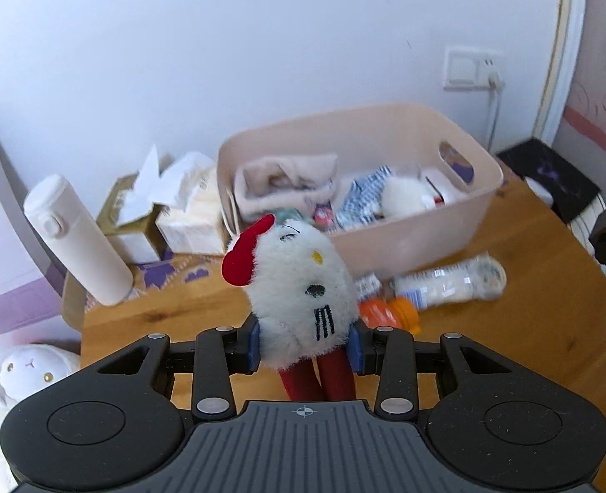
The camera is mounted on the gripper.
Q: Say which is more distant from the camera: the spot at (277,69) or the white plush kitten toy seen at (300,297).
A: spot at (277,69)
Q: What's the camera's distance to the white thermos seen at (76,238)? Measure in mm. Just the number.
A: 266
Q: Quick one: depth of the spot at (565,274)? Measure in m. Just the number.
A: 0.322
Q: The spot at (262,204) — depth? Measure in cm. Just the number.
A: 35.2
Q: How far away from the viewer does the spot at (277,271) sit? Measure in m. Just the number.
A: 0.124
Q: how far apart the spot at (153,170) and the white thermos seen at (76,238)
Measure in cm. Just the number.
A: 15.2
